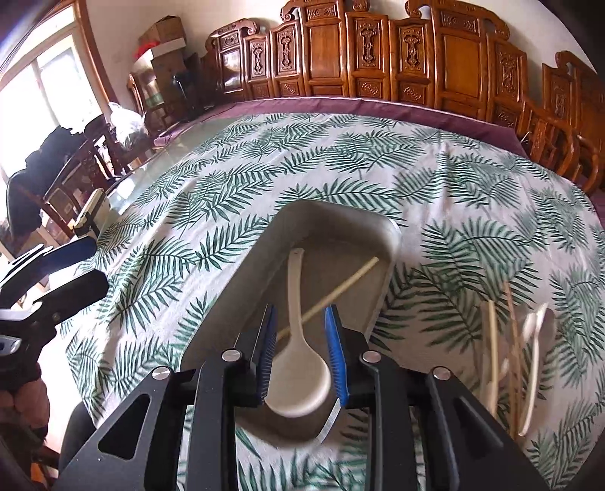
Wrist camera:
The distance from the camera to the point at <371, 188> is 317 millimeters.
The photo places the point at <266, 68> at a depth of 1091 millimeters.
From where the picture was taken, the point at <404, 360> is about 174 millimeters away.
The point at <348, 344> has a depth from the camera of 91 millimeters.
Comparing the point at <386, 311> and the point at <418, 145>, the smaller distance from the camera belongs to the point at <386, 311>.
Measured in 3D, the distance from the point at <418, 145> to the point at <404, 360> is 394 millimeters.
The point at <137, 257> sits 313 millimeters from the camera.
